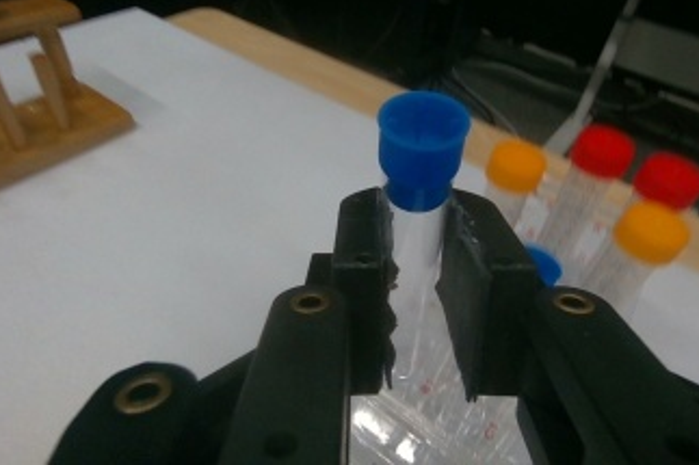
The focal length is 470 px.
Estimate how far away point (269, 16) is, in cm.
152.0
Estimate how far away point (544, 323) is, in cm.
6.7
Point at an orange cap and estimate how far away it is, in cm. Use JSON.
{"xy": [516, 167], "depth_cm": 17.2}
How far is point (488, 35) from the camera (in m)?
2.153
